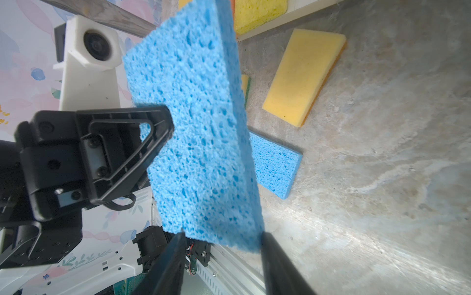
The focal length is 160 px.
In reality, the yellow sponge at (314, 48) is 7 centimetres wide.
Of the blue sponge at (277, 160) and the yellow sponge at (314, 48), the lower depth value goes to the yellow sponge.
